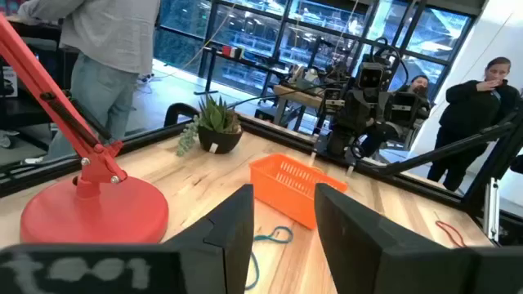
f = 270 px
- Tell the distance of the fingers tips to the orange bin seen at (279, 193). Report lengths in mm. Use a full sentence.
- The orange bin sits 327 mm from the gripper's fingertips.
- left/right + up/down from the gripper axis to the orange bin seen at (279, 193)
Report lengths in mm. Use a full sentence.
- To center the orange bin seen at (279, 193) on the tool axis, the gripper moves 15 mm right and 159 mm down.
